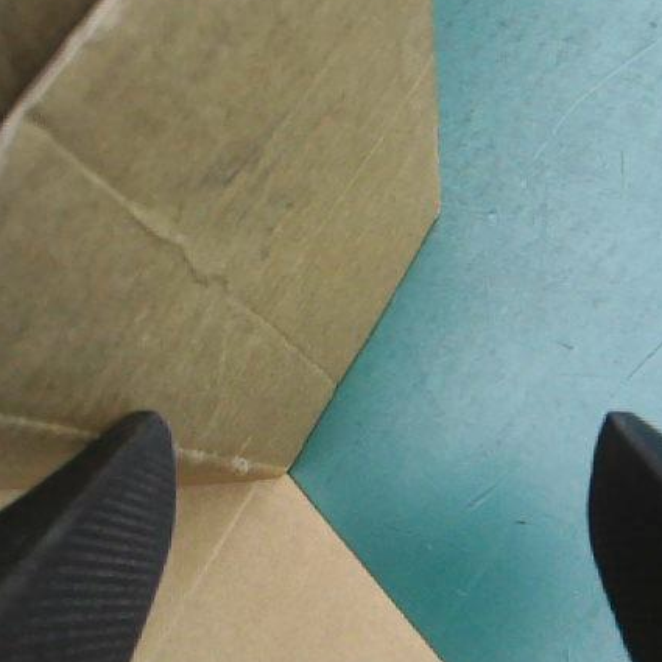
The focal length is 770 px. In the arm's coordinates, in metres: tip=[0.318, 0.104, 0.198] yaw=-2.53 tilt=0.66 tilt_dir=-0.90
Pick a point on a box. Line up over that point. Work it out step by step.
Box: at (209, 190)
Where the gripper would land: (386, 484)
Offset right in the image ~ -0.025 m
Offset up in the image ~ 0.039 m
Image right, in the arm's axes = (cos(yaw), sin(yaw)) = (cos(-2.53), sin(-2.53)) = (-0.819, -0.574)
Image up, in the arm's axes = (-sin(yaw), cos(yaw)) = (0.574, -0.819)
Move = offset right * image right + offset up * image up = -0.025 * (-0.819, -0.574) + 0.039 * (0.574, -0.819) = (0.043, -0.018) m
New position = tip + move = (0.318, 0.104) + (0.043, -0.018) = (0.361, 0.086) m
Length of the move = sqrt(0.043**2 + (-0.018)**2) = 0.047 m
Lined up before the move (within 0.02 m)? 0.047 >= 0.02, so no
